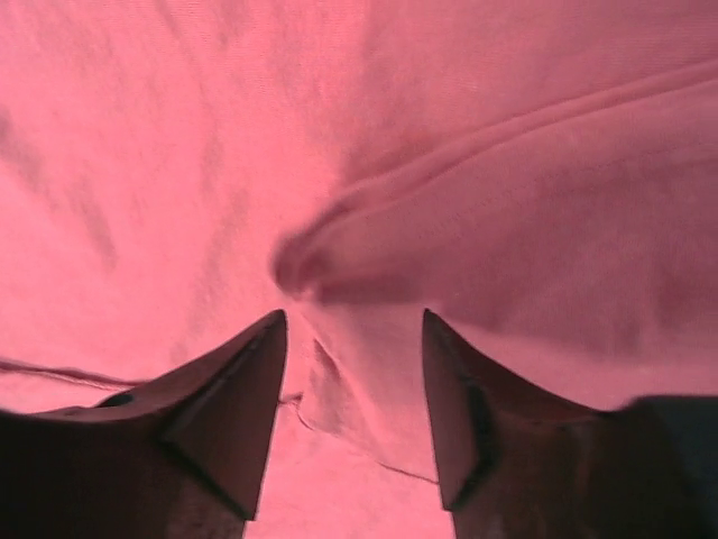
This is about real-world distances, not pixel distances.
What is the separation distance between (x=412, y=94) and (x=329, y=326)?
91 millimetres

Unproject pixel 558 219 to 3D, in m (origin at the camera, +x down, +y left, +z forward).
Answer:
(-0.015, -0.058, 0.135)

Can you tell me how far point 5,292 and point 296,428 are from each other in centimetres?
18.0

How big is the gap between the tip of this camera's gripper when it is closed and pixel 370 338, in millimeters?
25

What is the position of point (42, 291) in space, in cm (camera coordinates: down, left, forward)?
(1.3, 17.0, 22.8)

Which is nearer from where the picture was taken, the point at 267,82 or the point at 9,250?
the point at 267,82

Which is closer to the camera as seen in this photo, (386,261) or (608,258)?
(608,258)

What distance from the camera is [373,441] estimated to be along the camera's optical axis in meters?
0.189

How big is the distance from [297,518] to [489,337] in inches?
5.83

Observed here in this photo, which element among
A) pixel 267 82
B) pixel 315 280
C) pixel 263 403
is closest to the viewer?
pixel 263 403

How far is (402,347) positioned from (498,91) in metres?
0.095

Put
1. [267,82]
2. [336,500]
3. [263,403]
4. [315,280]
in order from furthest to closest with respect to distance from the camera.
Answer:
[336,500] > [315,280] > [267,82] > [263,403]

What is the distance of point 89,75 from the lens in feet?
0.557

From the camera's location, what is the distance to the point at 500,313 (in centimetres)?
15.1

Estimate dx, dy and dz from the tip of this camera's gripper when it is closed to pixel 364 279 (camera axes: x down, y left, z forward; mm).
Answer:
(-14, -4, 14)

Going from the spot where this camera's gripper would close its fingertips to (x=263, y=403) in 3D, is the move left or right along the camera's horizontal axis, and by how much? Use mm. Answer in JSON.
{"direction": "left", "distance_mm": 23}

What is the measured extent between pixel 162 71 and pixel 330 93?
0.067 meters

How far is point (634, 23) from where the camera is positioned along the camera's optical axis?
0.365ft

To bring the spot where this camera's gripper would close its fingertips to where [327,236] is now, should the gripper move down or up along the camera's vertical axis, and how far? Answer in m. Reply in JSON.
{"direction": "up", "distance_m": 0.030}

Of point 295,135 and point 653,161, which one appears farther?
point 295,135

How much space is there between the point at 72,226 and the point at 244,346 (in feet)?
0.480

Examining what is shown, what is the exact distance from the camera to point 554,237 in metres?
0.137

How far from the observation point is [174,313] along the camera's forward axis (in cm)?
20.2

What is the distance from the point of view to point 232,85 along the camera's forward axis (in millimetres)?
152

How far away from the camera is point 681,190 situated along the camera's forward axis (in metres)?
0.122

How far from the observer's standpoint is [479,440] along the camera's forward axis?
0.070 metres

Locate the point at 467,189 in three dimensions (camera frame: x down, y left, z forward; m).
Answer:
(-0.025, -0.031, 0.140)
